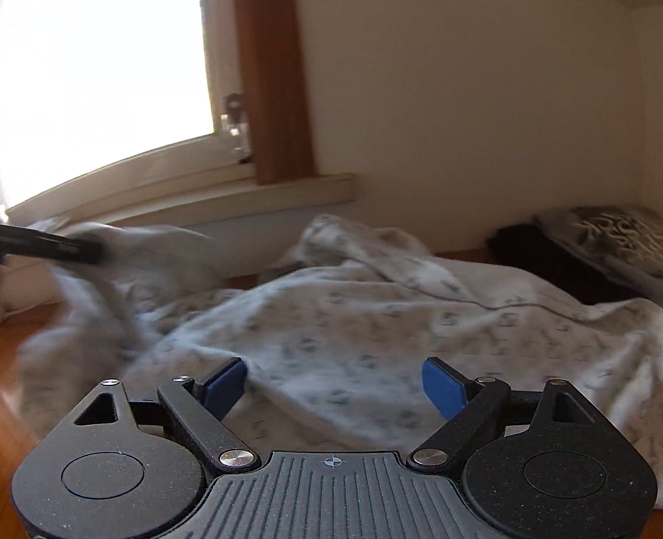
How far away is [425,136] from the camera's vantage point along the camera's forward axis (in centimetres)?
38.6

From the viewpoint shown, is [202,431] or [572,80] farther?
[572,80]

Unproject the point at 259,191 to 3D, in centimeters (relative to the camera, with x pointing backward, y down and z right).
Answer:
(-35.6, -8.6, -7.9)

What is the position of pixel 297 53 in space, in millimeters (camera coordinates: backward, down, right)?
(-353, -270, -41)

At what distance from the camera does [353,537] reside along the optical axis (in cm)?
3.8

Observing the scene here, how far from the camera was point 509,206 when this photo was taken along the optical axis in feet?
1.35

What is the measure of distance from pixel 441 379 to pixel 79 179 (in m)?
0.59

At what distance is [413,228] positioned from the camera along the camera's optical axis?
419mm

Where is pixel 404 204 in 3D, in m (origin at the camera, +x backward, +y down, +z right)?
(-0.410, -0.082, 0.092)

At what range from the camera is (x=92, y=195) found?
1.416 feet

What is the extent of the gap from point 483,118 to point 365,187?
0.19 m

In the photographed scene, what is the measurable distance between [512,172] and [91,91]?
28.21 inches

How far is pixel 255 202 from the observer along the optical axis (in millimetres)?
358

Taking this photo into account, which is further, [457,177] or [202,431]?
[457,177]

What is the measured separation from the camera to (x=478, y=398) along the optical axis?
78mm

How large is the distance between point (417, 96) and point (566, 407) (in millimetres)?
397

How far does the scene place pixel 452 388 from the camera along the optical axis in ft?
0.33

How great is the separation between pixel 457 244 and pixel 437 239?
0.03 m

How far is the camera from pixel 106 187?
1.411 feet

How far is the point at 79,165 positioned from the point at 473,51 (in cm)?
67.2

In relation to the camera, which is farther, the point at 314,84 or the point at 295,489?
the point at 314,84
